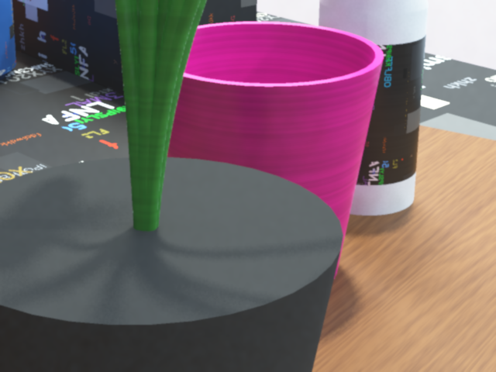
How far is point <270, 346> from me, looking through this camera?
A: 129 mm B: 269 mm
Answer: B
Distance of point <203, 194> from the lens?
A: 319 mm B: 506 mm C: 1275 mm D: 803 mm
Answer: A
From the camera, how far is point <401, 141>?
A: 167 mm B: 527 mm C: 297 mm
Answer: B
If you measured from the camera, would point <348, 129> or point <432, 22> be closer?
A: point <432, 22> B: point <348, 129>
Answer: B
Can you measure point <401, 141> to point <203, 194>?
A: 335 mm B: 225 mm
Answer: B
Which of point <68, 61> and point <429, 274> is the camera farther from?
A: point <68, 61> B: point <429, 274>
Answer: A
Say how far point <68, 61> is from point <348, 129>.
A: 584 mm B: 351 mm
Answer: B
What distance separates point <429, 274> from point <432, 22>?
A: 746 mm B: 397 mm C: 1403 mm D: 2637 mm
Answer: D
